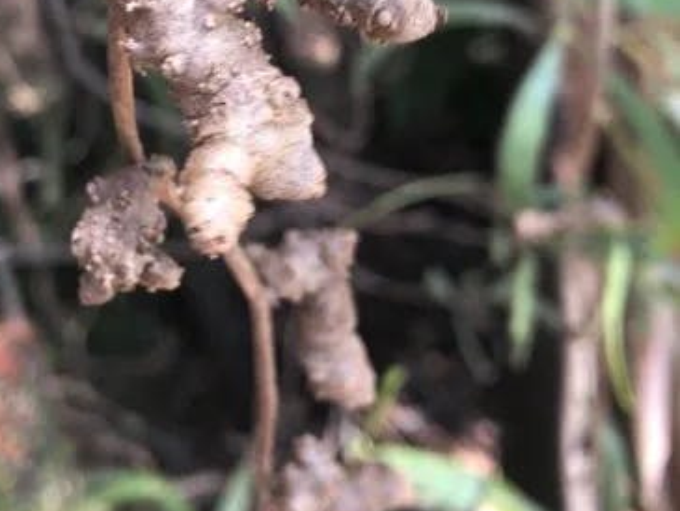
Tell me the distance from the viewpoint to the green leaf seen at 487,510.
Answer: 54 cm
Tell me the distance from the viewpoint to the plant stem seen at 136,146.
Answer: 32 cm
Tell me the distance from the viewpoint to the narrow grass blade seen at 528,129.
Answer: 57 cm
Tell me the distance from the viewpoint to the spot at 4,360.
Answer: 67 cm
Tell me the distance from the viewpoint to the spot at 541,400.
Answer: 68 cm
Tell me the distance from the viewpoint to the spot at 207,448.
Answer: 76 cm
